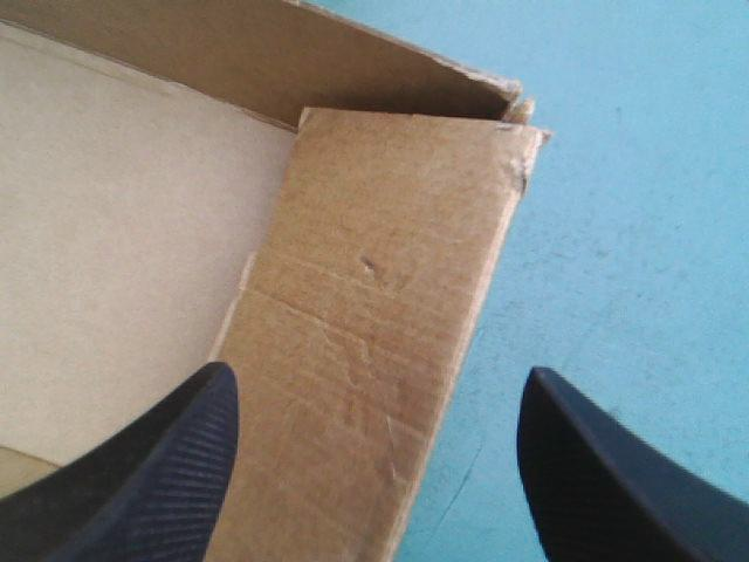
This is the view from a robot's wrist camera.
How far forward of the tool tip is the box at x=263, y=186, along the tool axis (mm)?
159 mm.
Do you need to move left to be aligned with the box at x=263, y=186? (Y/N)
Y.
